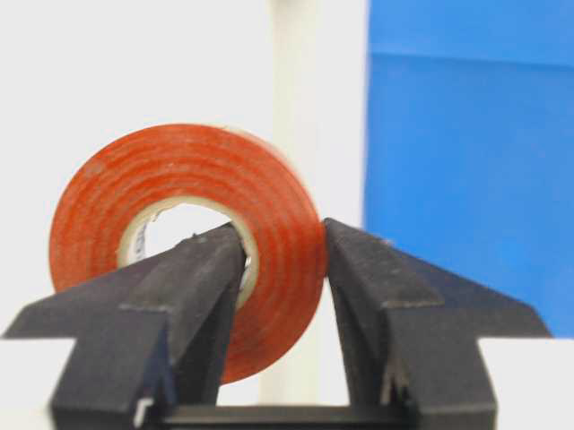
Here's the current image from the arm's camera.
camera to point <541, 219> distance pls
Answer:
Somewhere near 26.3cm.
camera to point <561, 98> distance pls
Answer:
Somewhere near 26.3cm.
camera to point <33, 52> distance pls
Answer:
Somewhere near 27.3cm.
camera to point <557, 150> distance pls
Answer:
Somewhere near 26.3cm.
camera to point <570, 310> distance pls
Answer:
Somewhere near 26.3cm.
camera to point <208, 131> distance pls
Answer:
Somewhere near 13.6cm.
